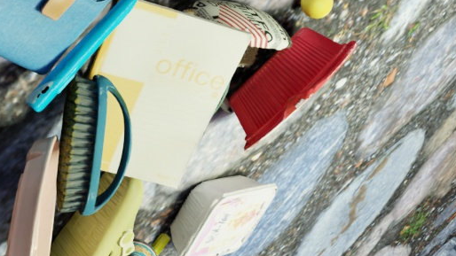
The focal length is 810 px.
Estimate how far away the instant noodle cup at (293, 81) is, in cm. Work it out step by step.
Edges: (244, 148), (355, 41)
True span parallel to the image plane ≈ 19.2 cm
Span in pixels = √((355 - 244)² + (148 - 41)²) = 154 px
Depth = focal length · true span / span in pixels = 810 · 19.2 / 154 = 101.0 cm
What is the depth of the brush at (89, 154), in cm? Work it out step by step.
Edges: (100, 76), (90, 215)
True span parallel to the image plane ≈ 14.0 cm
Span in pixels = √((100 - 90)² + (215 - 76)²) = 139 px
Depth = focal length · true span / span in pixels = 810 · 14.0 / 139 = 81.6 cm
